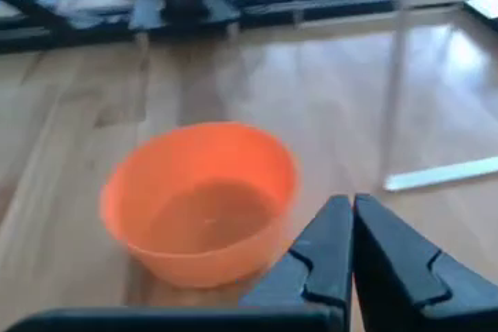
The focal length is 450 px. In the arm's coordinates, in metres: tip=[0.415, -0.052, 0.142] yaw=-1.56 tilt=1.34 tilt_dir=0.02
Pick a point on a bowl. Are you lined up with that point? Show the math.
Bowl: pixel (201, 203)
Where the gripper would land, going straight down: below the image
Offset right in the image ≈ -0.095 m
Offset up in the image ≈ 0.159 m
Image right, in the arm's axes = (cos(yaw), sin(yaw)) = (cos(-1.56), sin(-1.56)) = (0.011, -1.000)
Image up, in the arm's axes = (-sin(yaw), cos(yaw)) = (1.000, 0.011)
Move = offset right × image right + offset up × image up = -0.095 × (0.011, -1.000) + 0.159 × (1.000, 0.011) = (0.158, 0.097) m
Target = tip + move = (0.415, -0.052) + (0.158, 0.097) = (0.573, 0.045) m
Distance to move = √(0.158² + 0.097²) = 0.185 m
Lined up (within 0.02 m)? 0.185 ≥ 0.02, so no
